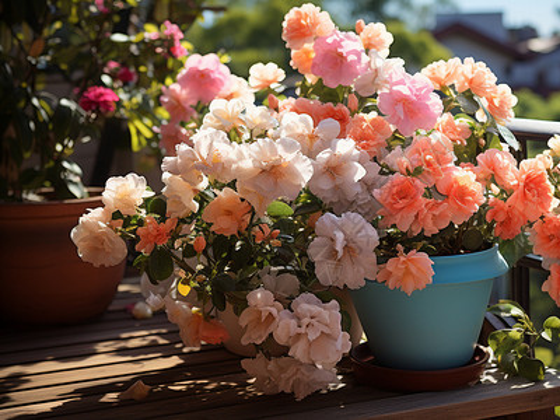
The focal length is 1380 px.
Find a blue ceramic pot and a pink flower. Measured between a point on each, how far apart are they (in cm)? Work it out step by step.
Blue ceramic pot: at (430, 314), depth ≈ 184.0 cm
Pink flower: at (410, 102), depth ≈ 182.1 cm
Difference in the image plane ≈ 28.2 cm
Depth difference = 184.0 - 182.1 = 1.9 cm
Distance = √(difference in the image plane² + depth difference²) = √(28.2² + 1.9²) = 28.3 cm
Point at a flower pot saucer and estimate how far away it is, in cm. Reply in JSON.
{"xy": [415, 377], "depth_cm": 185.6}
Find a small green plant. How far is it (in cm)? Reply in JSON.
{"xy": [521, 340], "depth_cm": 192.4}
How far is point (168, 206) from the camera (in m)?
1.792
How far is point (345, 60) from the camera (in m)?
1.896
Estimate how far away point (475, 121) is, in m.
1.975
